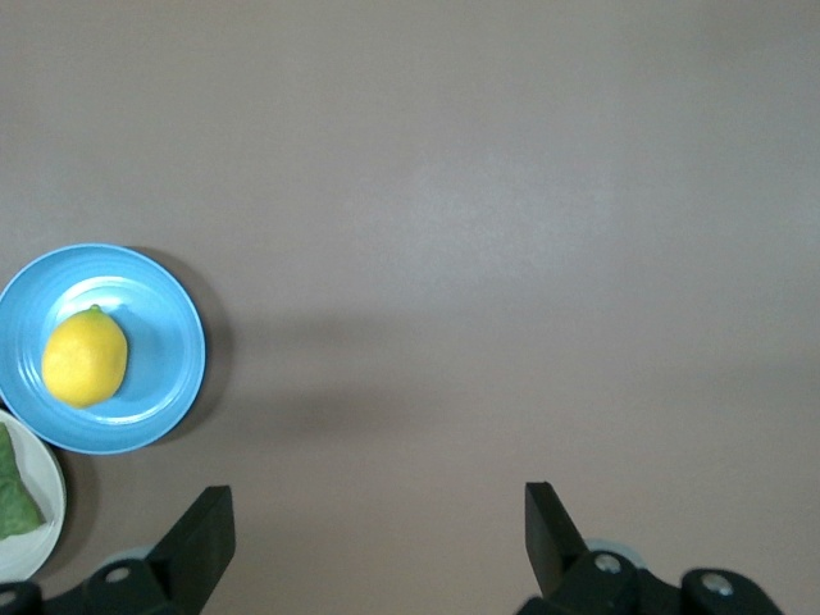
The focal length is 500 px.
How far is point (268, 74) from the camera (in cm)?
46.6
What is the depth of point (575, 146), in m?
0.478
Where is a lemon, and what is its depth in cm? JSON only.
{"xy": [86, 349], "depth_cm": 42.4}
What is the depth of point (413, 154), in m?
0.475
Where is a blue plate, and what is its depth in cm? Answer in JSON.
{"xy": [72, 278], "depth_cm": 46.9}
